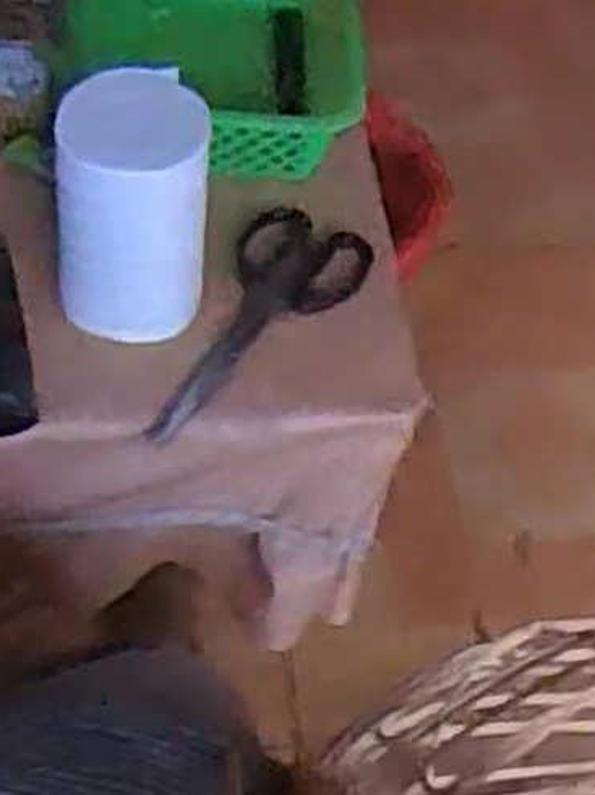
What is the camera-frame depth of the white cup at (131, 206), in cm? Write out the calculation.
Edges: (131, 66), (131, 343)
True size parallel to the image plane ≈ 15.3 cm
Size in the image = 343 − 66 = 277 px
Focal length ≈ 1280 px
Depth = focal length × true size ÷ size in the image = 1280 × 15.3 ÷ 277 = 70.7 cm
